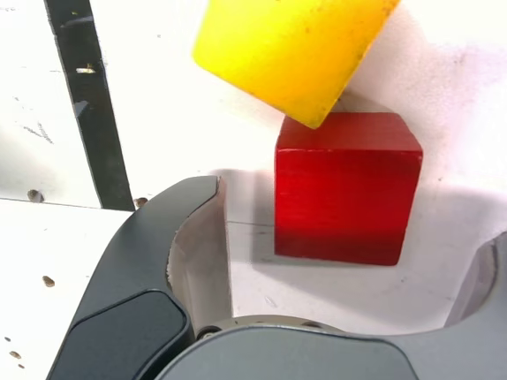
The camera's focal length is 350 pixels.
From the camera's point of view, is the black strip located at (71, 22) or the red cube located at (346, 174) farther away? When the red cube located at (346, 174) and the black strip located at (71, 22) are compared by camera distance, the farther is the black strip.
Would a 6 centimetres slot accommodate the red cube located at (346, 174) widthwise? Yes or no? yes
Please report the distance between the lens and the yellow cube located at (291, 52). The range from the camera to the yellow cube located at (291, 52) is 8.6 centimetres.
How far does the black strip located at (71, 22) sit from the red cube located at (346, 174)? The Euclidean distance from the red cube located at (346, 174) to the black strip located at (71, 22) measures 12.0 centimetres.
